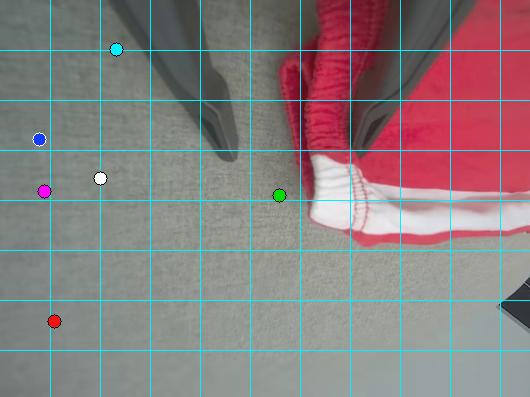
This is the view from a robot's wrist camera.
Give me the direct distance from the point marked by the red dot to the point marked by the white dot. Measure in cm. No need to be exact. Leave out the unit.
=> 6
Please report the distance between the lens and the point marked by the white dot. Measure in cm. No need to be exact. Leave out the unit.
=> 8
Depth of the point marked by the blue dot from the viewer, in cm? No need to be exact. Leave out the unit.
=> 7
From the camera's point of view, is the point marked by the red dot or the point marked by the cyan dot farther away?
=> point marked by the red dot
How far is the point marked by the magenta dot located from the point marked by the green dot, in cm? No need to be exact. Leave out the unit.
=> 7
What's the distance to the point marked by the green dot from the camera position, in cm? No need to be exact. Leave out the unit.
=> 11
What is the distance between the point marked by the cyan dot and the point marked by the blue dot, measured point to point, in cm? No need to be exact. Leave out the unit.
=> 3
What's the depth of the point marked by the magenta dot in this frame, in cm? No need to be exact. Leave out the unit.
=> 8
